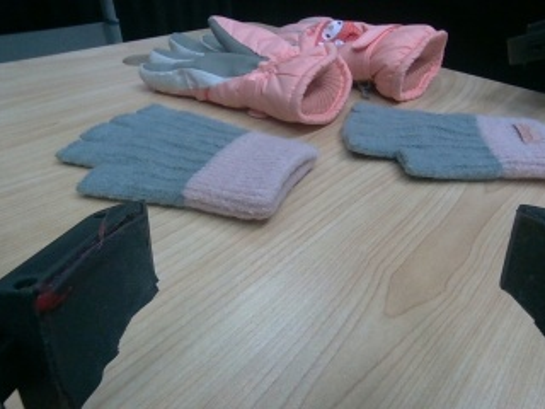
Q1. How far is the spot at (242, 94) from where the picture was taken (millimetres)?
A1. Around 295 mm.

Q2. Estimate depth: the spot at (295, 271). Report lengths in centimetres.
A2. I'd estimate 17.2 cm.

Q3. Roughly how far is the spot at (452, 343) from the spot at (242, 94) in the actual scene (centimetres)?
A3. I get 23.0 cm.

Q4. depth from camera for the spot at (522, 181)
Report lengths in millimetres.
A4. The camera is 238 mm from the spot at (522, 181).

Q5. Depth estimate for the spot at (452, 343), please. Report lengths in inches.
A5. Somewhere near 5.6 in.

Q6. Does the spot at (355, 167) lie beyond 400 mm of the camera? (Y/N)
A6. N.

